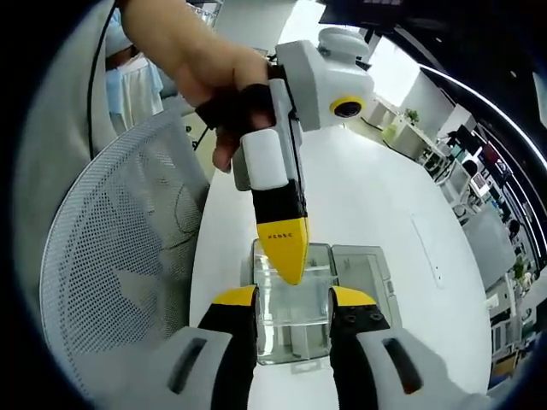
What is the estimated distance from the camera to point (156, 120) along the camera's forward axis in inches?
7.01

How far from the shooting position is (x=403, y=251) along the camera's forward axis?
14.88 inches

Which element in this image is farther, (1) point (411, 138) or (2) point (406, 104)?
(2) point (406, 104)

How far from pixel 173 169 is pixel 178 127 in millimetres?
66

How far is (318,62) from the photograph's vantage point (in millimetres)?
82

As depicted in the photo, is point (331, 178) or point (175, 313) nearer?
point (175, 313)

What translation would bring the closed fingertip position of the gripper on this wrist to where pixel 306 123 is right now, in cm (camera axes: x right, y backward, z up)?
(0.6, -1.4, 12.8)

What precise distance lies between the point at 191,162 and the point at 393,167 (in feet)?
2.567

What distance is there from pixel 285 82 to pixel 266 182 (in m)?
0.065

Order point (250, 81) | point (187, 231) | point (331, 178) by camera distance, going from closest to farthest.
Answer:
point (250, 81) < point (187, 231) < point (331, 178)

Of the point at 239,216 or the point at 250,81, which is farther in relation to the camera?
the point at 239,216

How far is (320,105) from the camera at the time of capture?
0.113 m

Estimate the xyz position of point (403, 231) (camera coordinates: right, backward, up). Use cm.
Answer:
(33.2, -43.0, -6.6)

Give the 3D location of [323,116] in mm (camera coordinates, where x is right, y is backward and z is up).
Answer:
(30, -129, 73)

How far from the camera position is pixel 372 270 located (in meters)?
0.295

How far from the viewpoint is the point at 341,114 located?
124mm

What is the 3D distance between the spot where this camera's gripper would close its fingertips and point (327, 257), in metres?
0.143

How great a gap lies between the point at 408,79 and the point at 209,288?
18.968 feet

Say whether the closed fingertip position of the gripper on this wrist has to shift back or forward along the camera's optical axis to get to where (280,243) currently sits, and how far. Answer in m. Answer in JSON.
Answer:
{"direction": "back", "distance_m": 0.026}

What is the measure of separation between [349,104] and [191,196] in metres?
0.280

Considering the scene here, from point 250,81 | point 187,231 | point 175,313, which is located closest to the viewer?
point 250,81

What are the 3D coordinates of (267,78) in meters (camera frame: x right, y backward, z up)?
(-0.012, -0.089, 0.080)

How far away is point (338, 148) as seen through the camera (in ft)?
1.999

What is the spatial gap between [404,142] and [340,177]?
3916 millimetres

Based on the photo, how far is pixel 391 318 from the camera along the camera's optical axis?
0.224 m

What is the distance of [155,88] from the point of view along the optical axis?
0.485 metres

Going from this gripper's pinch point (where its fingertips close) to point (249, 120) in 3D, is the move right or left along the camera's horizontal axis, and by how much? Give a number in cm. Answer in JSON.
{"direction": "left", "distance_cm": 3.2}
